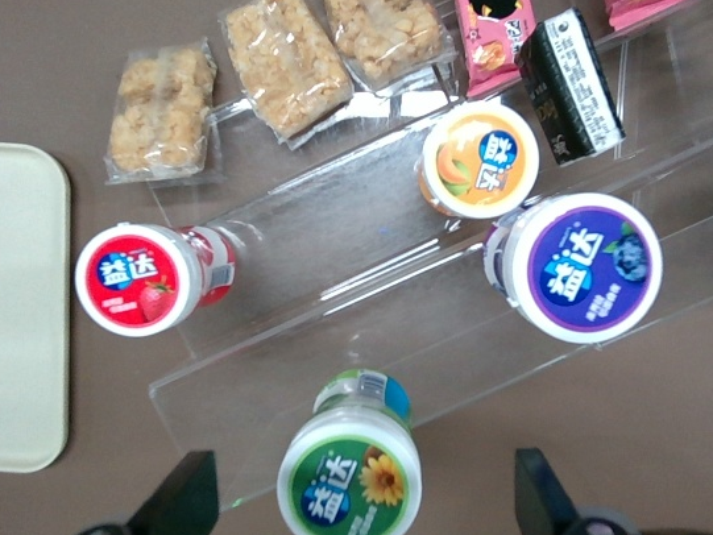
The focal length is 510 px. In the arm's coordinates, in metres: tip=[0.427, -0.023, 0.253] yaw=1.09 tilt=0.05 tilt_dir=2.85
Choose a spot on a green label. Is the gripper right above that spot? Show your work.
Green label: pixel (351, 481)
Spot straight below the gripper: (378, 413)
Gap right in the image ≈ -0.011 m
Gap up in the image ≈ -0.025 m
Image right, in the arm's axes = (cos(yaw), sin(yaw)) = (cos(1.09), sin(1.09)) = (0.462, 0.887)
Image up, in the arm's axes = (-sin(yaw), cos(yaw)) = (-0.887, 0.462)
Move = gap right × image right + gap up × image up = -0.011 × (0.462, 0.887) + (-0.025) × (-0.887, 0.462) = (0.017, -0.021) m
Goal = tip + move = (0.427, -0.023) + (0.017, -0.021) = (0.444, -0.044) m
Distance to move = √(0.017² + (-0.021)²) = 0.027 m
Lined up (within 0.02 m)? 0.027 ≥ 0.02, so no
